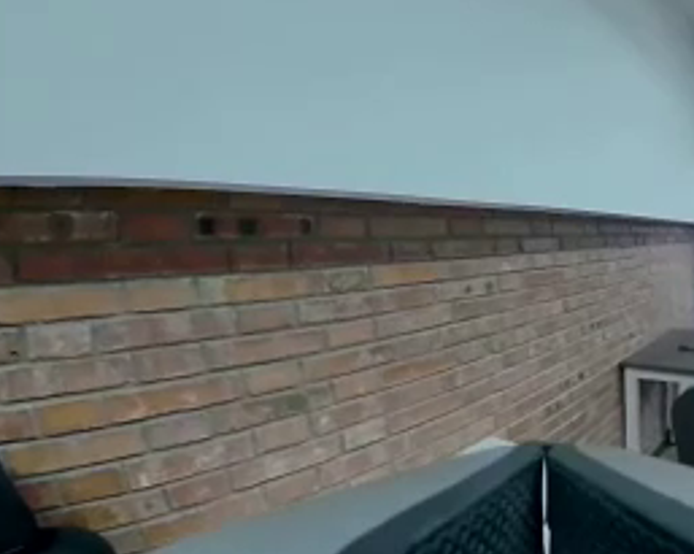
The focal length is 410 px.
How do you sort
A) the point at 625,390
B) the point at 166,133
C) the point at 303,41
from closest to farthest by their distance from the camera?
the point at 166,133, the point at 303,41, the point at 625,390

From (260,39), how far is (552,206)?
0.882 meters

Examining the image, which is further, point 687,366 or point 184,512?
point 687,366

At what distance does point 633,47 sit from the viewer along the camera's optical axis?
1.445m

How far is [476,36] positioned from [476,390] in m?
0.982

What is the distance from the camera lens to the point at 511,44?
0.992 metres

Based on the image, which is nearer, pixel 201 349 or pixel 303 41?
pixel 303 41

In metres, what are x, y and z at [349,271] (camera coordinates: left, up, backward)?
(-0.005, 0.012, -0.938)

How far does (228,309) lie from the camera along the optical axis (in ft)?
2.691

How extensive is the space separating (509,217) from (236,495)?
1.020 metres

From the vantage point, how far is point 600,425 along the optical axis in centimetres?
146.4

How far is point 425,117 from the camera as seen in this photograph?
856 mm

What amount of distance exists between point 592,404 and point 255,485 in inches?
52.03

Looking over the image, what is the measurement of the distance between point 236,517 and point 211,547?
34.02 inches

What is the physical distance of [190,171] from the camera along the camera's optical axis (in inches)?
25.49

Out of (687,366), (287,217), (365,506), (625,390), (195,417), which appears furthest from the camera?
(625,390)

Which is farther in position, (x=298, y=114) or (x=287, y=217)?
(x=287, y=217)

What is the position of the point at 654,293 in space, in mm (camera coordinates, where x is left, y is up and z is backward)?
(-1642, -117, -1786)

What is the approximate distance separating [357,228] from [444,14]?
559 mm

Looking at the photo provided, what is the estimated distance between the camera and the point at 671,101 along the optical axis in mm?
1705

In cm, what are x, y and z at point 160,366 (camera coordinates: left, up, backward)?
(33.2, -15.3, -76.1)

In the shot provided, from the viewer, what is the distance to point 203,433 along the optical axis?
78.9cm

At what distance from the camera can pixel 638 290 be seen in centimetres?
167.2
